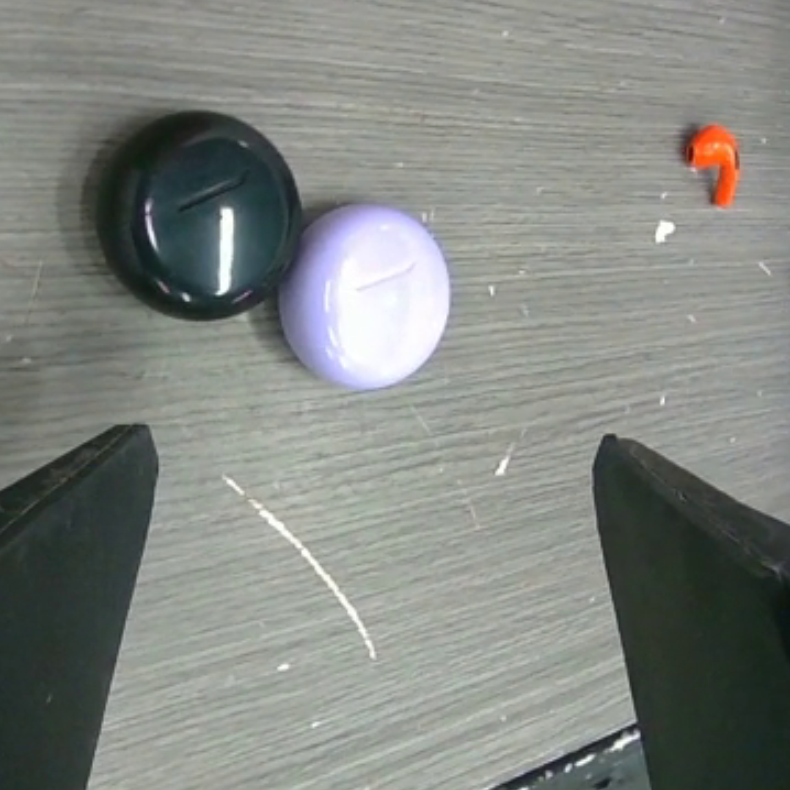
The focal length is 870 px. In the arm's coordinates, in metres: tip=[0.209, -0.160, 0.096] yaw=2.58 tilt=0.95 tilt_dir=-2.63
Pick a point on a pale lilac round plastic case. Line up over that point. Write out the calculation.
Pale lilac round plastic case: at (364, 293)
Spot straight below the gripper: (187, 390)
Gap right in the image ≈ 0.038 m
Gap up in the image ≈ 0.025 m
Image right, in the arm's axes = (cos(yaw), sin(yaw)) = (cos(2.58), sin(2.58)) = (-0.846, 0.533)
Image up, in the arm's axes = (-sin(yaw), cos(yaw)) = (-0.533, -0.846)
Move = gap right * image right + gap up * image up = 0.038 * (-0.846, 0.533) + 0.025 * (-0.533, -0.846) = (-0.045, -0.001) m
Goal = tip + move = (0.209, -0.160) + (-0.045, -0.001) = (0.164, -0.161) m
Distance to move = sqrt((-0.045)^2 + (-0.001)^2) = 0.045 m
Lined up to begin with (within 0.02 m)? 0.045 >= 0.02, so no
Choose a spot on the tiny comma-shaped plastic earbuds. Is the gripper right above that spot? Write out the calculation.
Tiny comma-shaped plastic earbuds: at (714, 161)
Spot straight below the gripper: (187, 390)
Gap right in the image ≈ 0.193 m
Gap up in the image ≈ 0.072 m
Image right, in the arm's axes = (cos(yaw), sin(yaw)) = (cos(2.58), sin(2.58)) = (-0.846, 0.533)
Image up, in the arm's axes = (-sin(yaw), cos(yaw)) = (-0.533, -0.846)
Move = gap right * image right + gap up * image up = 0.193 * (-0.846, 0.533) + 0.072 * (-0.533, -0.846) = (-0.202, 0.042) m
Goal = tip + move = (0.209, -0.160) + (-0.202, 0.042) = (0.007, -0.118) m
Distance to move = sqrt((-0.202)^2 + 0.042^2) = 0.206 m
Lined up (within 0.02 m)? 0.206 >= 0.02, so no
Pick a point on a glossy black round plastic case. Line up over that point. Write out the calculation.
Glossy black round plastic case: at (199, 214)
Spot straight below the gripper: (187, 390)
Gap right in the image ≈ -0.006 m
Gap up in the image ≈ 0.043 m
Image right, in the arm's axes = (cos(yaw), sin(yaw)) = (cos(2.58), sin(2.58)) = (-0.846, 0.533)
Image up, in the arm's axes = (-sin(yaw), cos(yaw)) = (-0.533, -0.846)
Move = gap right * image right + gap up * image up = -0.006 * (-0.846, 0.533) + 0.043 * (-0.533, -0.846) = (-0.018, -0.040) m
Goal = tip + move = (0.209, -0.160) + (-0.018, -0.040) = (0.191, -0.200) m
Distance to move = sqrt((-0.018)^2 + (-0.040)^2) = 0.044 m
Lined up to begin with (within 0.02 m)? 0.044 >= 0.02, so no
